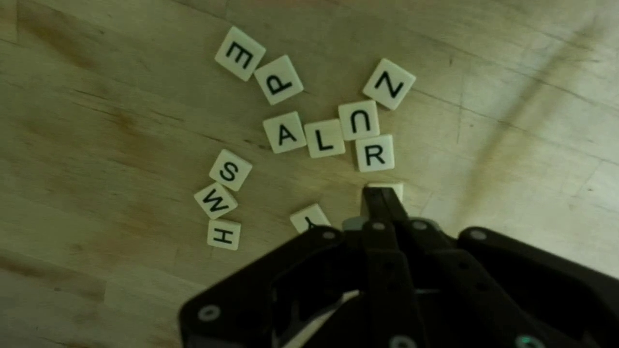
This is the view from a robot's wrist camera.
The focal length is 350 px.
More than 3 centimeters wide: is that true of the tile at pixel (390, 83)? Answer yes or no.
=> no
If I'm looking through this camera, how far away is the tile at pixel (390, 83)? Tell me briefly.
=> About 16.8 centimeters.
